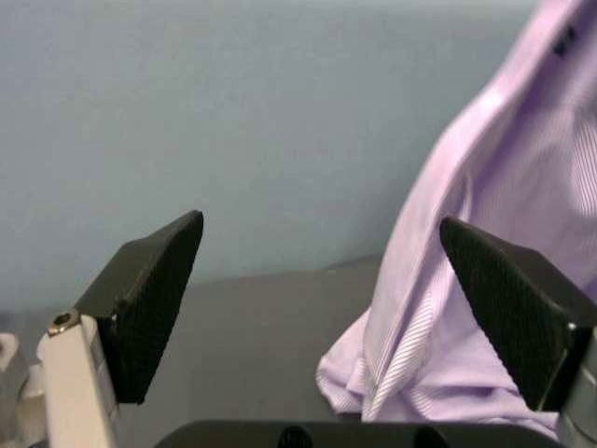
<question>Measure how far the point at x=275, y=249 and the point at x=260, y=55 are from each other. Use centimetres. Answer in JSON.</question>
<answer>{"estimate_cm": 24.1}</answer>
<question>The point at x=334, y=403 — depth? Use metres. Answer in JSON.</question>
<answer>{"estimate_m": 0.314}</answer>
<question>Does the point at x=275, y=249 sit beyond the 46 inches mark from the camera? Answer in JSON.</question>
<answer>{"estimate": false}</answer>
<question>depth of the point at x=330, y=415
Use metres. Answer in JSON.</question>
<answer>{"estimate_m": 0.311}</answer>
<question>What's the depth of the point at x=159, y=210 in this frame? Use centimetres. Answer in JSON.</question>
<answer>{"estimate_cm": 47.5}</answer>
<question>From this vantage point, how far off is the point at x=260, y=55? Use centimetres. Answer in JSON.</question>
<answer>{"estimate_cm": 45.2}</answer>
